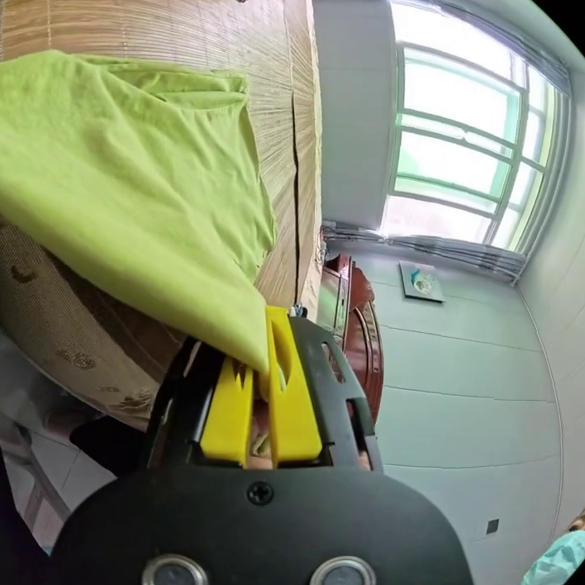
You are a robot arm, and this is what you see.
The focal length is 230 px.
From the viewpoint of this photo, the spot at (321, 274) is two hundred fifty-four centimetres away.
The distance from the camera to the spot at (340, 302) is two hundred twenty-nine centimetres.
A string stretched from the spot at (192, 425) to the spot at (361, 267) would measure three hundred twelve centimetres.
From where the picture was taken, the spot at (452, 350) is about two hundred twenty-four centimetres away.
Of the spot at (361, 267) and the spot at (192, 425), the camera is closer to the spot at (192, 425).
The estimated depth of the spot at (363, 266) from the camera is three hundred three centimetres.
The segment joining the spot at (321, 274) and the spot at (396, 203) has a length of one hundred forty-four centimetres.
